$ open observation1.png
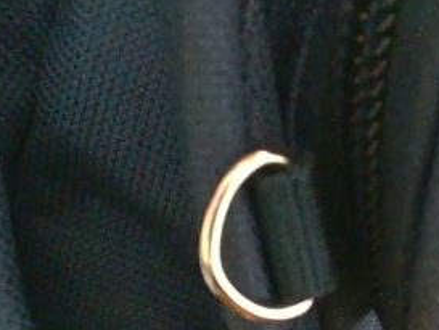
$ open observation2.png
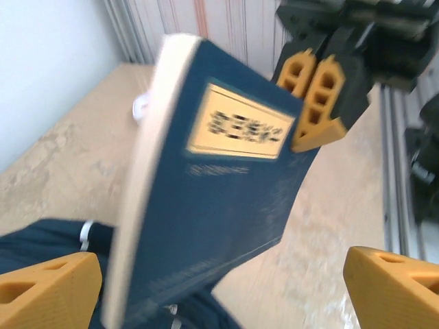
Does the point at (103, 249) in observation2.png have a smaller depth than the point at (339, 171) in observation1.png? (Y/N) N
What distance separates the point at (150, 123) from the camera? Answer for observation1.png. ~6.8 centimetres
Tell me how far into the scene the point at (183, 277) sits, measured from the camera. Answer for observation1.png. ~7.5 centimetres
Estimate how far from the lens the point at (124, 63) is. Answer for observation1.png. ~6.7 centimetres
